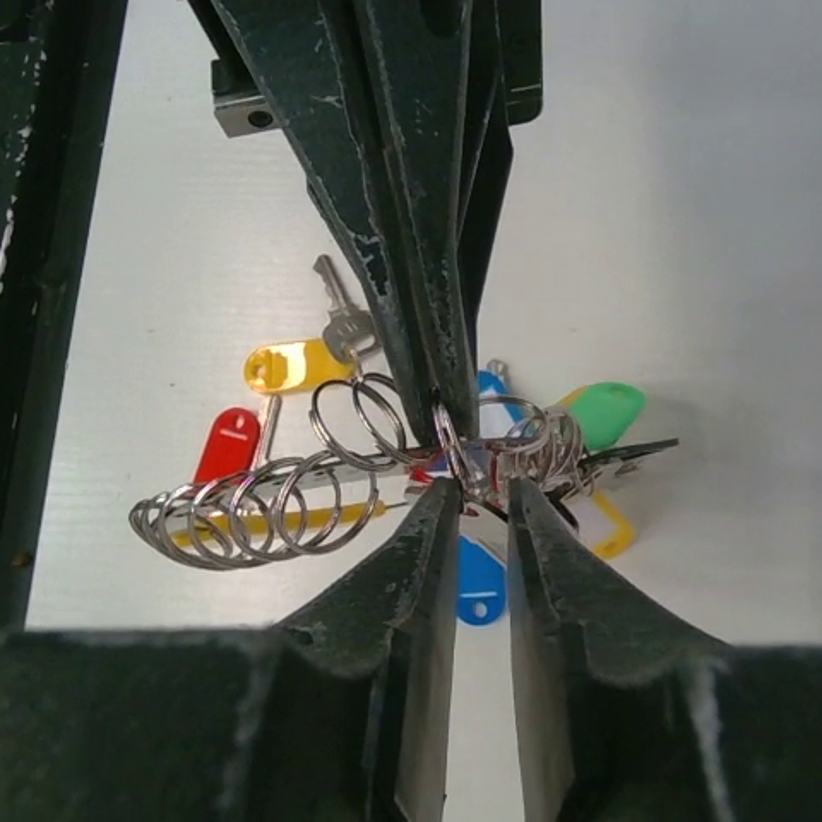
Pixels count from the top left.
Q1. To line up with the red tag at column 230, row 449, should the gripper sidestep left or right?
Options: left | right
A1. left

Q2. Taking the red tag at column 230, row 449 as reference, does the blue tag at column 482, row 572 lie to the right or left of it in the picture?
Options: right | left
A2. right

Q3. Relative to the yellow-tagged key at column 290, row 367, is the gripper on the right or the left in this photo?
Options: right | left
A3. right

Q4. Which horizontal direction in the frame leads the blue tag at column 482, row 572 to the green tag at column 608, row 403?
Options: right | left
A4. right

